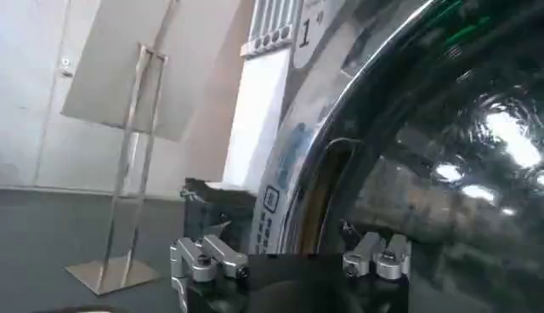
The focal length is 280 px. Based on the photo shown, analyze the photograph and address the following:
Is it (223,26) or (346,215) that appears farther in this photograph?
(223,26)

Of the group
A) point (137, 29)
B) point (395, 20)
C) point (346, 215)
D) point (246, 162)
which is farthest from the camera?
point (246, 162)

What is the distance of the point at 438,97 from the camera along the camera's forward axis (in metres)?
0.224

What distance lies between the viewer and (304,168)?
0.230 metres

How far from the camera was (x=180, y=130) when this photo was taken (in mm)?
1475

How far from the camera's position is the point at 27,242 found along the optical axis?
147.3 centimetres

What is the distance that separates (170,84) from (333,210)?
4.279 feet

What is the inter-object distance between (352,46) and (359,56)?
13 millimetres

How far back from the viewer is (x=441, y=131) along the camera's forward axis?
229 millimetres

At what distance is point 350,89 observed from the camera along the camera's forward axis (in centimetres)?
21.6

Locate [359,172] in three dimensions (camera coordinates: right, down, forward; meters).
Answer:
(0.075, 0.009, 0.252)

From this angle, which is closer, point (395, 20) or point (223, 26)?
point (395, 20)

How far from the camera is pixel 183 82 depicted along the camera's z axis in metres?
1.398

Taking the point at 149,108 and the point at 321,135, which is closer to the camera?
the point at 321,135

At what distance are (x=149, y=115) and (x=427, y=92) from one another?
1.325 meters

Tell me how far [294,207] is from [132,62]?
1248 millimetres

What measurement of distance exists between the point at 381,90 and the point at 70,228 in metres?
2.205

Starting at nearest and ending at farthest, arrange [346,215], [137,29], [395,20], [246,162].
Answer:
[395,20]
[346,215]
[137,29]
[246,162]

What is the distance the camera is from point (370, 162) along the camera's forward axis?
250mm

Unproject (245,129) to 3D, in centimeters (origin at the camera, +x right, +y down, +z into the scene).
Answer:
(-21.4, -22.9, 200.2)

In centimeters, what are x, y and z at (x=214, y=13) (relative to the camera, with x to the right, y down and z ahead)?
(-30.4, -74.3, 139.9)

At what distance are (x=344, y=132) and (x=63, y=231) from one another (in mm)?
2086

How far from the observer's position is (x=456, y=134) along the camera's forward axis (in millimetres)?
223
